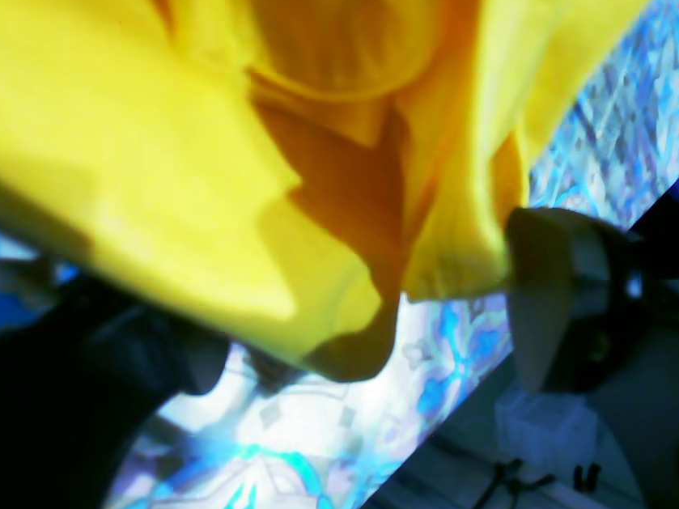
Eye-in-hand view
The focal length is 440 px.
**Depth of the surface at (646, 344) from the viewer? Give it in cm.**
6.4 cm, roughly.

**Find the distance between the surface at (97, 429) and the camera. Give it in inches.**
Estimated at 2.9 in.

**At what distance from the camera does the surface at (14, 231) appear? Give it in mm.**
Close to 90 mm.

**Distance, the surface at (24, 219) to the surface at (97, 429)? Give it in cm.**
Estimated: 3.7 cm.

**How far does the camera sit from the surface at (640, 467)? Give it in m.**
Around 0.067 m.

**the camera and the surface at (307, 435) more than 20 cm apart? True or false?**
false

